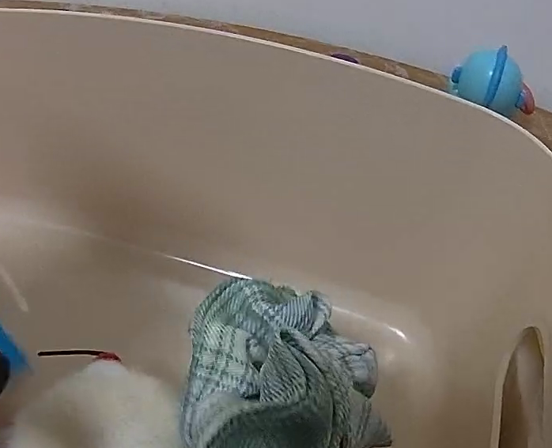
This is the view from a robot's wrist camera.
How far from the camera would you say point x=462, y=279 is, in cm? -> Approximately 22.4cm.
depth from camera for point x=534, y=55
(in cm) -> Approximately 42.6cm.
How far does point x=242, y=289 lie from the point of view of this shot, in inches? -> Approximately 5.8in.
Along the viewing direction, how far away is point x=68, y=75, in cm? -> Approximately 23.1cm.
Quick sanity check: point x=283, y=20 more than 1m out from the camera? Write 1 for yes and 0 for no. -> 0
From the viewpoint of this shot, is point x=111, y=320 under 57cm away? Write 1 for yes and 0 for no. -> 1
